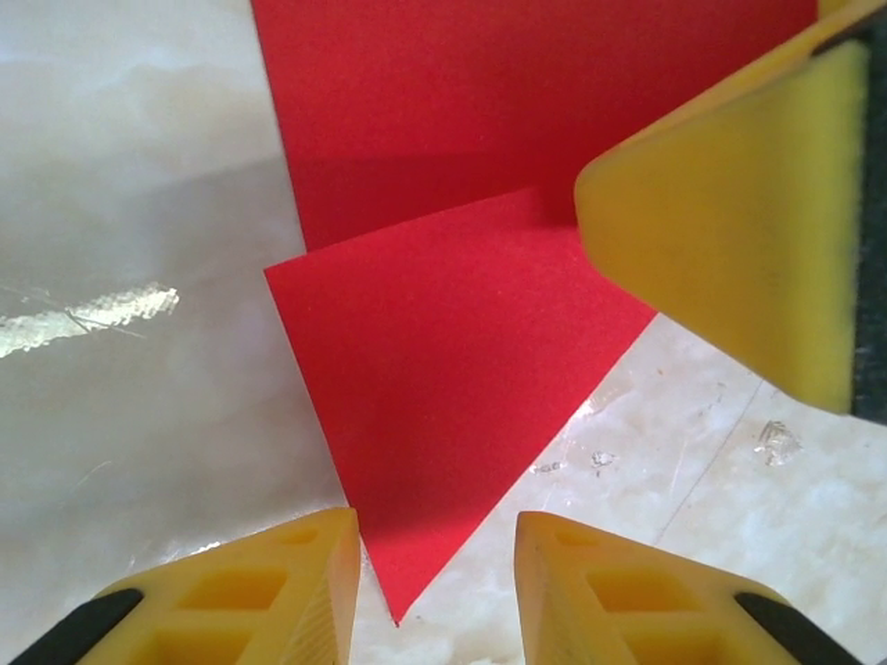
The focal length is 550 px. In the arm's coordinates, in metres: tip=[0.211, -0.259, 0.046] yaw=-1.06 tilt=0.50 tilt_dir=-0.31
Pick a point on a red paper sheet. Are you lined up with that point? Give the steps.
Red paper sheet: at (451, 333)
Where the gripper would land: (386, 472)
Error right in the image ≈ 0.014 m
Error up in the image ≈ 0.031 m
Image right, in the arm's axes = (cos(yaw), sin(yaw)) = (cos(-1.06), sin(-1.06)) = (0.489, -0.872)
Image up, in the arm's axes = (-sin(yaw), cos(yaw)) = (0.872, 0.489)
Move = error right × image right + error up × image up = 0.014 × (0.489, -0.872) + 0.031 × (0.872, 0.489) = (0.034, 0.003) m
New position = tip + move = (0.211, -0.259) + (0.034, 0.003) = (0.245, -0.256) m
Length of the move = √(0.034² + 0.003²) = 0.034 m
Lined up (within 0.02 m)? 0.034 ≥ 0.02, so no
